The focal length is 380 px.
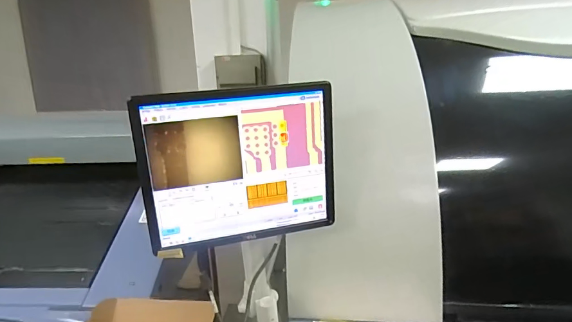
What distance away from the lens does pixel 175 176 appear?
695 mm

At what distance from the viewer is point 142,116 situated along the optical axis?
25.82 inches

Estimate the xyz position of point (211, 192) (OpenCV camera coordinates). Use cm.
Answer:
(-14.3, 6.0, 72.2)

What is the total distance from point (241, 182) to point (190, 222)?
123 millimetres

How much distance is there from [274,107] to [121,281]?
3.101 ft

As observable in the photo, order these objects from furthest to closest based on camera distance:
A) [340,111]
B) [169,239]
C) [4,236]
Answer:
[4,236] > [340,111] > [169,239]

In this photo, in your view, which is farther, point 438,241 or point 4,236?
point 4,236

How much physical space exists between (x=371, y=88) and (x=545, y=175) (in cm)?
164.0

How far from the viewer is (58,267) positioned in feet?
4.635

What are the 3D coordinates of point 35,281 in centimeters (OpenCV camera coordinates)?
(-91.2, 43.8, 137.4)

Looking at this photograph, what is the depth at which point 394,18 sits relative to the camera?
1022mm

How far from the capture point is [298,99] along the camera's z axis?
723 millimetres

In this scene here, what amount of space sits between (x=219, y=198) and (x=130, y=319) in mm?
721

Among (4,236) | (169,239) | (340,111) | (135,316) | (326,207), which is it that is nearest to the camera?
(169,239)

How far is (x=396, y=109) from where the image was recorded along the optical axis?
901 millimetres

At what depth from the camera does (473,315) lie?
37.02 inches

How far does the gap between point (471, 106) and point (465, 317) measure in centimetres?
73.4

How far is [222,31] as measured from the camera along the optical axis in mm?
1633

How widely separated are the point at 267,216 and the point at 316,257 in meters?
0.249

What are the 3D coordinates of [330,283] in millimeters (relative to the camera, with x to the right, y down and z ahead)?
(111, 307, 945)

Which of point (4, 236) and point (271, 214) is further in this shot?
point (4, 236)

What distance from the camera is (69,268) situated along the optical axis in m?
1.409

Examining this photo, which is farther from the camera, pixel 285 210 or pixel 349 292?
pixel 349 292
